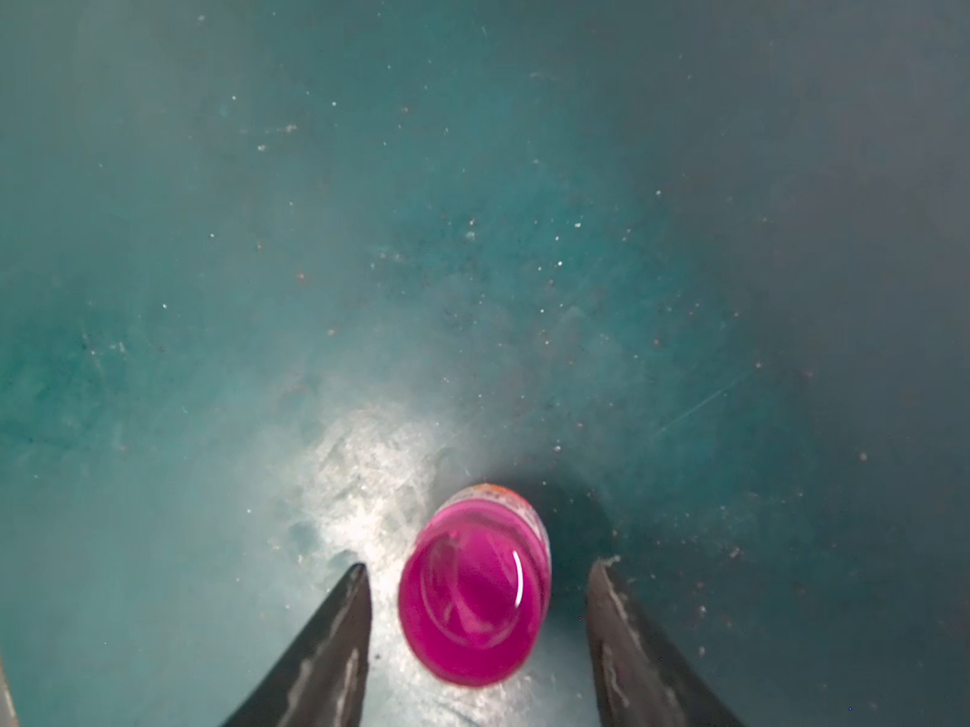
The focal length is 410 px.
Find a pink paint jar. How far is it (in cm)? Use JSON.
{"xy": [481, 601], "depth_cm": 8.5}
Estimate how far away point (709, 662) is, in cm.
10.5
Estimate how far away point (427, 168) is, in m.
0.132
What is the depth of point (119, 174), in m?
0.151
